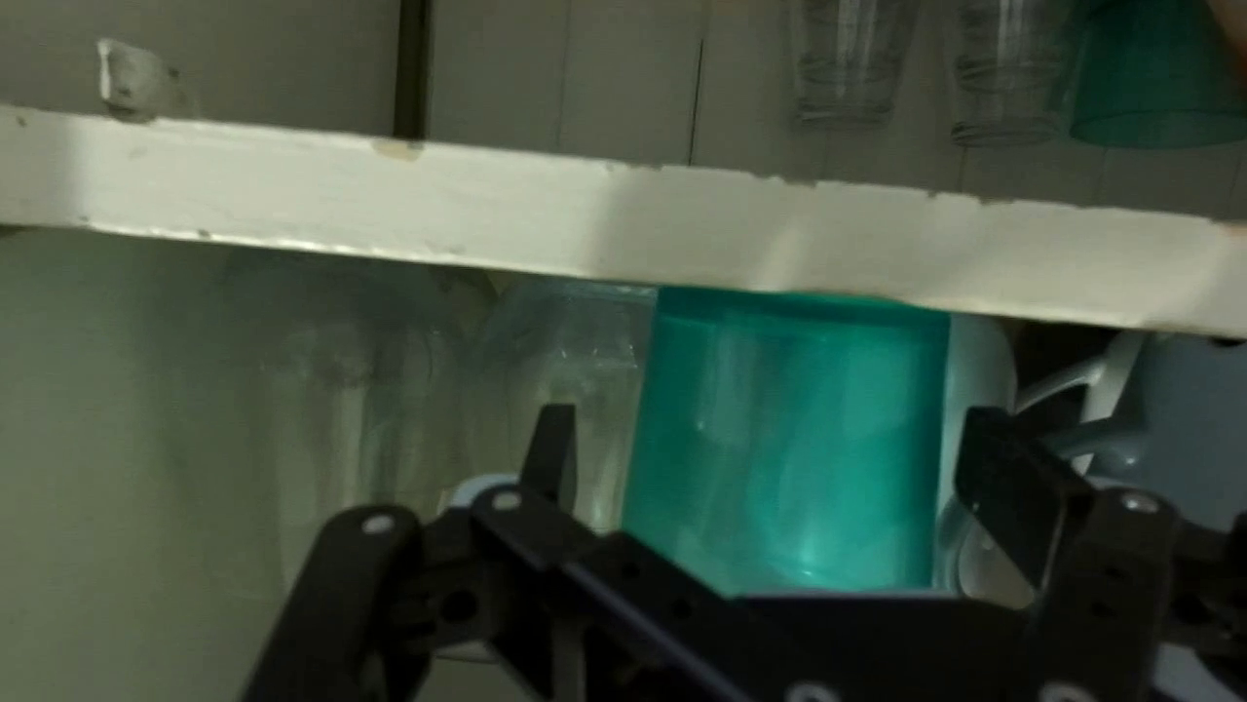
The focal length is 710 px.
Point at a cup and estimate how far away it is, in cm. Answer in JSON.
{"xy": [850, 32], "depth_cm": 39.7}
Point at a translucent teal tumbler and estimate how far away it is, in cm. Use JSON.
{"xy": [785, 471], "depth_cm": 14.5}
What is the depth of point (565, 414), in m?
0.149
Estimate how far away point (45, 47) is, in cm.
14.7
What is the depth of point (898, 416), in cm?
14.4
